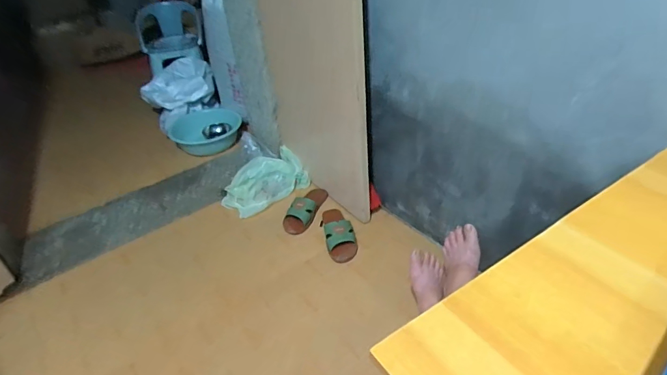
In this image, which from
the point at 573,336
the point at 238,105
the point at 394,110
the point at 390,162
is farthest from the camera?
the point at 238,105

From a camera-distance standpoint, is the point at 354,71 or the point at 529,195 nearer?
the point at 529,195

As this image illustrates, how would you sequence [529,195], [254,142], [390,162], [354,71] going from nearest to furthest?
[529,195] < [354,71] < [390,162] < [254,142]

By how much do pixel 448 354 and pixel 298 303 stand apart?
2.358 ft

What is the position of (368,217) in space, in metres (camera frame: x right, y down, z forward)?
(0.106, 0.090, 1.255)

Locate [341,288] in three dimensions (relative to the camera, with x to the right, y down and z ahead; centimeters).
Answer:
(2.1, 25.9, 106.0)

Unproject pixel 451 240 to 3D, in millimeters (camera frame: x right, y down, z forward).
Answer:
(270, 122, 950)

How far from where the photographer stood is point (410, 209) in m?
1.277

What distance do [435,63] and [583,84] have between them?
0.325m

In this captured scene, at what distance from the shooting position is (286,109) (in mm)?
1438

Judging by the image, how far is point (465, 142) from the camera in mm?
984

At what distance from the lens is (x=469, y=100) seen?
912 millimetres

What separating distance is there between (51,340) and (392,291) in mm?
826

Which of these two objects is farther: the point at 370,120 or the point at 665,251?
the point at 370,120

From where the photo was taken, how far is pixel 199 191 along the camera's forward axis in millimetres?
1515

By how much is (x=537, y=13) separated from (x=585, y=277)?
1.653ft

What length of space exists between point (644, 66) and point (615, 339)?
460 mm

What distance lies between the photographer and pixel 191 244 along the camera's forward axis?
1.282m

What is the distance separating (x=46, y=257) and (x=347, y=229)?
0.874m

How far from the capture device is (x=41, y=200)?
1.470m

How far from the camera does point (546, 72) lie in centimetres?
75.6

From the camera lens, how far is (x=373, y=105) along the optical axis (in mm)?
1181
